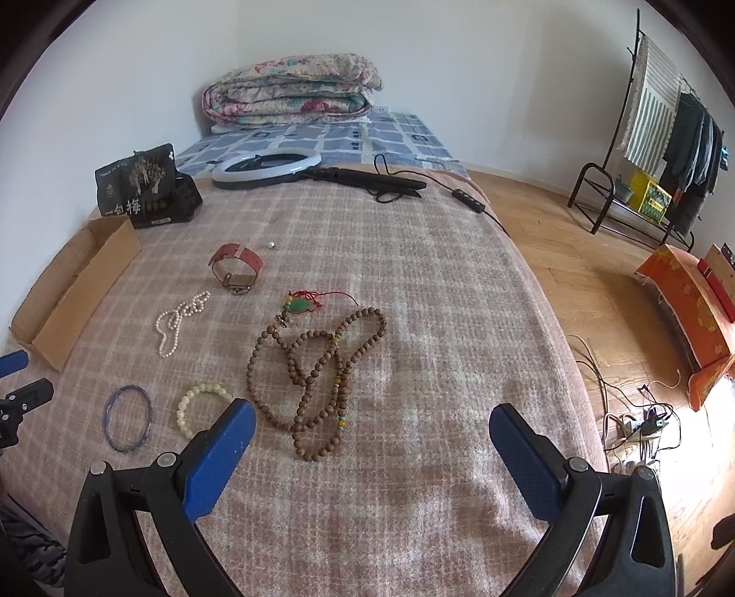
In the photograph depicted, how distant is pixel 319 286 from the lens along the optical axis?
0.307 meters

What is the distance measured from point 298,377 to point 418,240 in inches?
9.78

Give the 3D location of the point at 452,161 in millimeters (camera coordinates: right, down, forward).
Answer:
(234, -445, 686)

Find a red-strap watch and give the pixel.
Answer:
[236, 266]

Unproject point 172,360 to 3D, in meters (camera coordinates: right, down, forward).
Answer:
(-0.197, 0.041, 0.232)

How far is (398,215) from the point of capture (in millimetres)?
421

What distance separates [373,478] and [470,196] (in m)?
0.491

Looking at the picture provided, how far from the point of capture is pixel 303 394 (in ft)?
0.748

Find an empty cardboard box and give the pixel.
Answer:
(74, 294)

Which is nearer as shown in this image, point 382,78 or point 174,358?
point 174,358

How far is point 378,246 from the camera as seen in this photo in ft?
1.185

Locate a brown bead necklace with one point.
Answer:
[317,367]

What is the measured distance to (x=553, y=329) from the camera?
0.305 meters

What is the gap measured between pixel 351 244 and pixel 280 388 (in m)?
0.211

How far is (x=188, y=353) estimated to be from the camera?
24.0cm

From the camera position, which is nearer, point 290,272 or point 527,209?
point 290,272

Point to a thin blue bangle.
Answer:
[127, 418]

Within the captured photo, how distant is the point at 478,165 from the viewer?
4.977ft

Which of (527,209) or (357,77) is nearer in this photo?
(357,77)

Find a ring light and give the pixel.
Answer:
(266,169)

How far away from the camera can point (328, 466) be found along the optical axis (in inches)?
7.52

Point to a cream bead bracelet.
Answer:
(201, 408)

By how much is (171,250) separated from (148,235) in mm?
108
